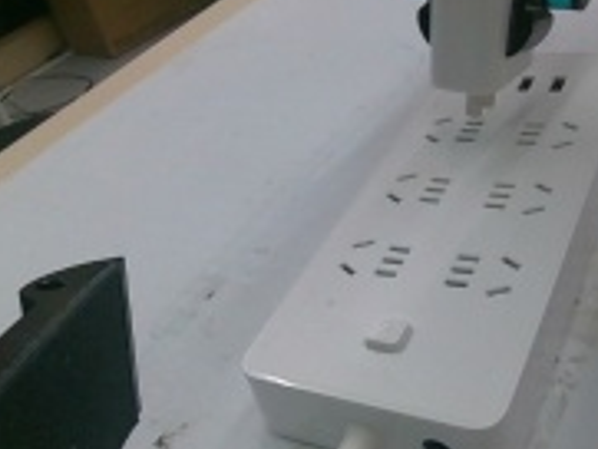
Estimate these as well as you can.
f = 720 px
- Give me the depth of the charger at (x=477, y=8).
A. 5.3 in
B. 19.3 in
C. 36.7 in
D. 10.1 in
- D
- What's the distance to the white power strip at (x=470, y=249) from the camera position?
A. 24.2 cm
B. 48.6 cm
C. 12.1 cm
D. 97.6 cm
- A
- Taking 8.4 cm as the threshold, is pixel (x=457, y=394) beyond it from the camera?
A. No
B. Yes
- B
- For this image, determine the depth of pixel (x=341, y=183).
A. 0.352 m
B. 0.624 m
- A
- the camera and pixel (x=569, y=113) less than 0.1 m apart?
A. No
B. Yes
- A
